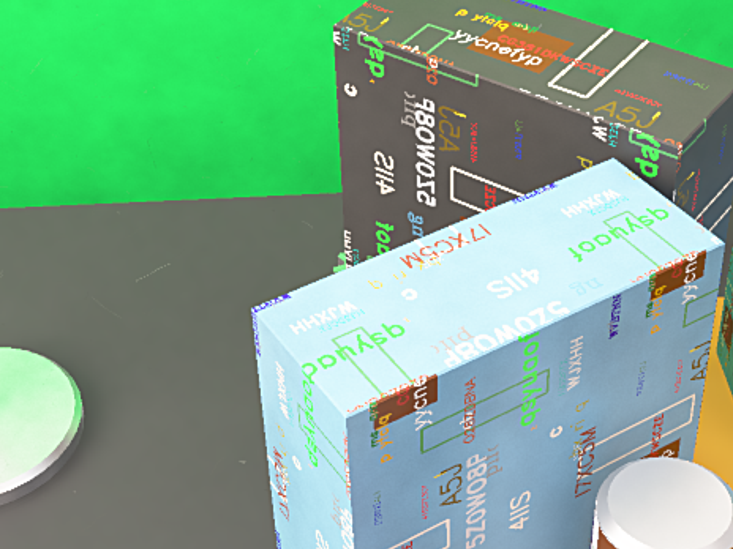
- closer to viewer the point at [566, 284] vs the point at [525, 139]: The point at [566, 284].
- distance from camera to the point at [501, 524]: 0.58 m.
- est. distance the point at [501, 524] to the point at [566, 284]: 0.10 m.
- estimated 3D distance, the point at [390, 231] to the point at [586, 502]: 0.17 m.
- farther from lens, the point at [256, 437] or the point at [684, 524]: The point at [256, 437].
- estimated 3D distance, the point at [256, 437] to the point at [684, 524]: 0.28 m.
